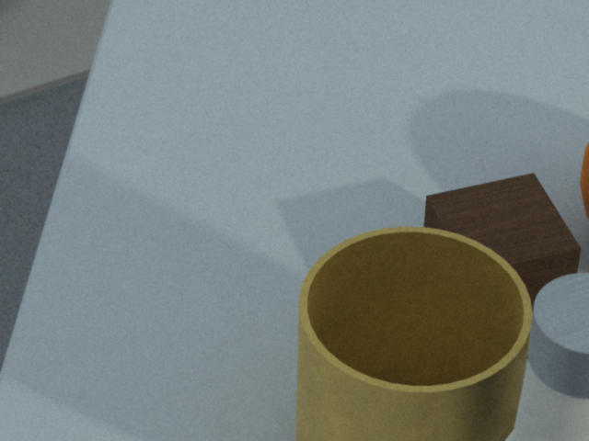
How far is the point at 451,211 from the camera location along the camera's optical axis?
32.74 inches

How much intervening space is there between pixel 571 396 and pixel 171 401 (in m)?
0.31

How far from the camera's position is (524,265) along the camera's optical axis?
813 mm

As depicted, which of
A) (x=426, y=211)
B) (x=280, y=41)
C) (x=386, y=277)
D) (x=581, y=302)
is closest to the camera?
(x=581, y=302)

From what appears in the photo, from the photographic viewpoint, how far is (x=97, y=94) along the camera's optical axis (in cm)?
95.9

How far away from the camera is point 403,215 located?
901 millimetres

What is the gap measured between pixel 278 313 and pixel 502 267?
13.3cm

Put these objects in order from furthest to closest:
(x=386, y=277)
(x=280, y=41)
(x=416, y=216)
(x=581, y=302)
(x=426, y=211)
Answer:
(x=280, y=41), (x=416, y=216), (x=426, y=211), (x=386, y=277), (x=581, y=302)

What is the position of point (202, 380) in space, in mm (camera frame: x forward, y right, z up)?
(826, -38, -65)

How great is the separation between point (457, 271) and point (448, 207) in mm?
64

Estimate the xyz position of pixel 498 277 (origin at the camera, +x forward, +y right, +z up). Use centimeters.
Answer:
(76.0, 7.6, -2.1)

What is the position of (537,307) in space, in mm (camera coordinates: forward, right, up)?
(534, 64, -23)

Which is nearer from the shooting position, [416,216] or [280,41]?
[416,216]

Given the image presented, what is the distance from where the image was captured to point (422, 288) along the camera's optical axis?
78.7cm

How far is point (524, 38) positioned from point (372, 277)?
0.26m

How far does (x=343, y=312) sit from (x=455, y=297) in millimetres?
43

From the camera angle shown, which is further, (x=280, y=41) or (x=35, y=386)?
(x=280, y=41)

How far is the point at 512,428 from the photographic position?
2.477 feet

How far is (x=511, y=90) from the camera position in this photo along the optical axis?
0.97 metres

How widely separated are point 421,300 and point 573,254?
0.232 feet

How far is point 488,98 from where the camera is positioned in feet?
3.15

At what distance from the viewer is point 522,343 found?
725 mm
